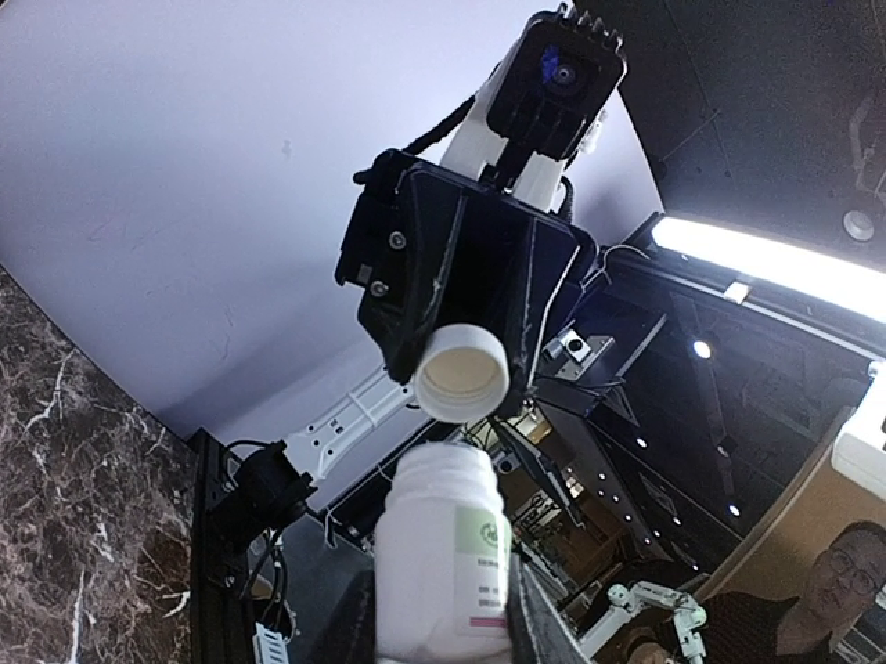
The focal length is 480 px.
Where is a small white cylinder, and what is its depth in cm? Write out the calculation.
Location: (463, 376)
Opposite edges: (461, 324), (461, 422)
Span in the image = 422 − 324 = 98 px
True span ≈ 2.8 cm
Distance = focal length × true span / span in the image = 480 × 2.8 / 98 = 13.7 cm
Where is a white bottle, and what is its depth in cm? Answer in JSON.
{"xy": [445, 529], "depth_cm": 8.1}
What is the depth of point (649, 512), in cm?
535.7
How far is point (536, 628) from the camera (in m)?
0.066
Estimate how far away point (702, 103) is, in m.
2.553
